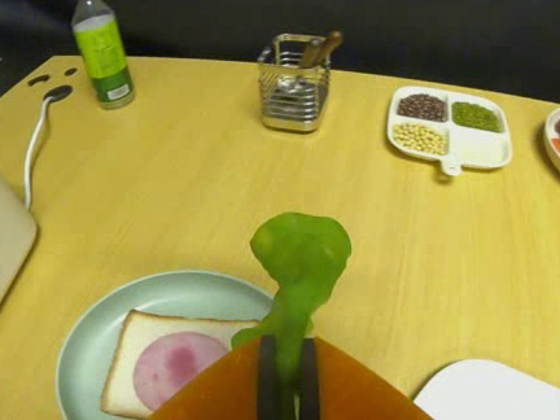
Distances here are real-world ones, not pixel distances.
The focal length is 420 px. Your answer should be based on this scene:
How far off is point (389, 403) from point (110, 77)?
1.983ft

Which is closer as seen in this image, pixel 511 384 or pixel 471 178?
pixel 511 384

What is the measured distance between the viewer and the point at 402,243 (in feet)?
1.313

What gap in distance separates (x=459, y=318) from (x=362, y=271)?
0.334ft

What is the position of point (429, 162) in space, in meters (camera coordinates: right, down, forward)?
(0.179, -0.063, 0.482)

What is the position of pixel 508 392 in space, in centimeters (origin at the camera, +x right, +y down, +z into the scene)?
(17.7, 16.9, 27.2)

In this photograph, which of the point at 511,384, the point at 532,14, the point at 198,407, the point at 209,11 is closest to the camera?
the point at 198,407

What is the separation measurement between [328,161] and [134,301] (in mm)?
283

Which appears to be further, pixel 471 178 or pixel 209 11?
pixel 209 11

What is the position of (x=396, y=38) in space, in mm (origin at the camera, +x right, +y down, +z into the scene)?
(189, -319, 623)

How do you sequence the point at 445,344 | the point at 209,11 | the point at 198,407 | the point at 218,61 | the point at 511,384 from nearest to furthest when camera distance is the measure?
the point at 198,407 → the point at 511,384 → the point at 445,344 → the point at 209,11 → the point at 218,61

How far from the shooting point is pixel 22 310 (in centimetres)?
35.7

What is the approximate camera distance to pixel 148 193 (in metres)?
0.470

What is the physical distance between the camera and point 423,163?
1.579 ft

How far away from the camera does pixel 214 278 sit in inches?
13.56

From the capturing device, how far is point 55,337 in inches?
13.26

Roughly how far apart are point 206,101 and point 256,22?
0.645ft

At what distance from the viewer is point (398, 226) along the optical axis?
0.416 m

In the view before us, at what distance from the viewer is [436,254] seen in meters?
0.386

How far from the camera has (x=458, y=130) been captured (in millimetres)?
493

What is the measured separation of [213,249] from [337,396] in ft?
1.026

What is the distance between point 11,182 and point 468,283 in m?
0.571

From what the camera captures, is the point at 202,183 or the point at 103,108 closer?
the point at 202,183
